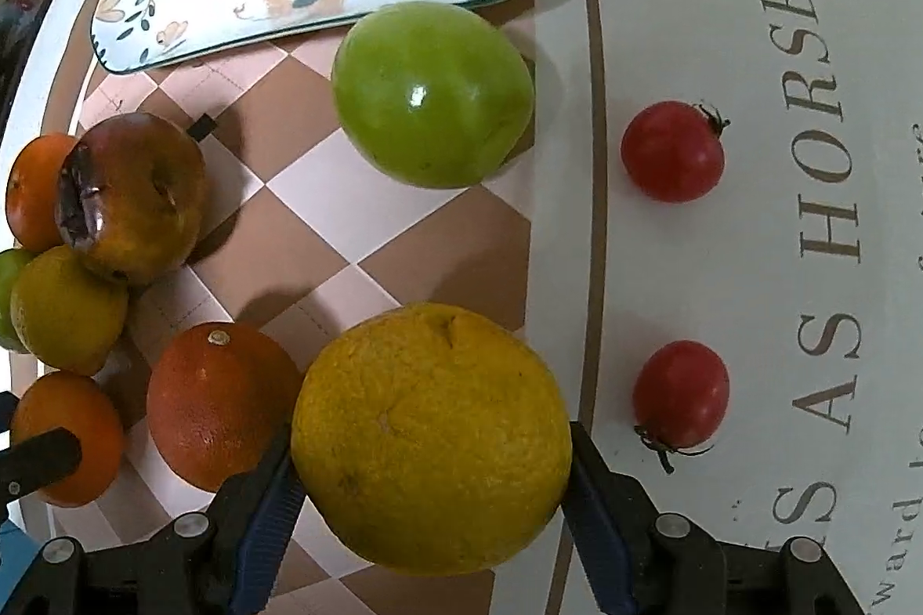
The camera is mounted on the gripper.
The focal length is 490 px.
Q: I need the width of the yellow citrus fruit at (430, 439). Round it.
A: 0.05 m
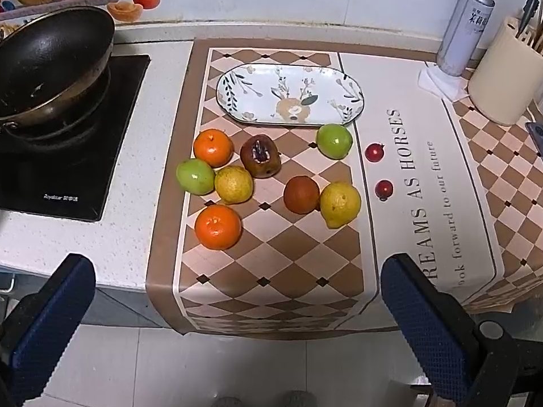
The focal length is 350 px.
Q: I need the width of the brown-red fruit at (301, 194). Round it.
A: 0.05 m
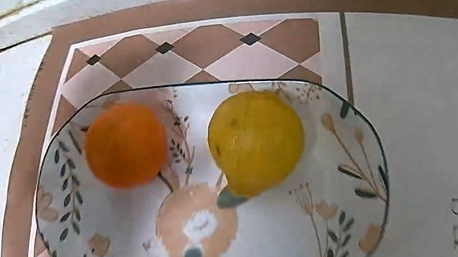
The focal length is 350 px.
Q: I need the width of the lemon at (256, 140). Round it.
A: 0.06 m
